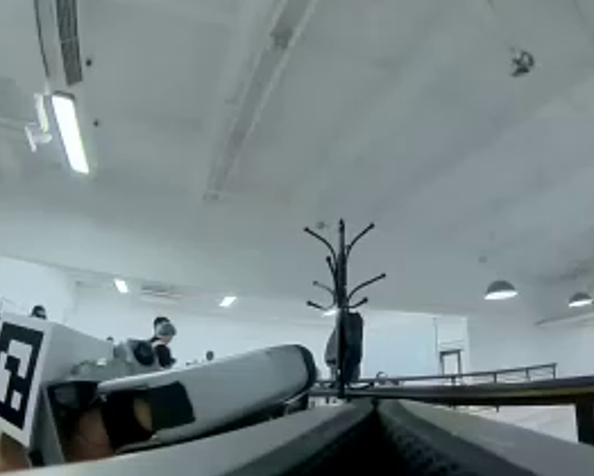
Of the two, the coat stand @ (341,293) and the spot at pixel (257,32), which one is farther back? spot at pixel (257,32)
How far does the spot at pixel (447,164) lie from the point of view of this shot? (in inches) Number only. 171.1
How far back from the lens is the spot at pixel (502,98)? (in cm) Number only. 320.3
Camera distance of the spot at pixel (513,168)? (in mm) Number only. 4142
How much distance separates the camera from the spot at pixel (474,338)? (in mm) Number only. 6072
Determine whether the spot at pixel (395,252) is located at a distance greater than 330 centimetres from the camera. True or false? True.
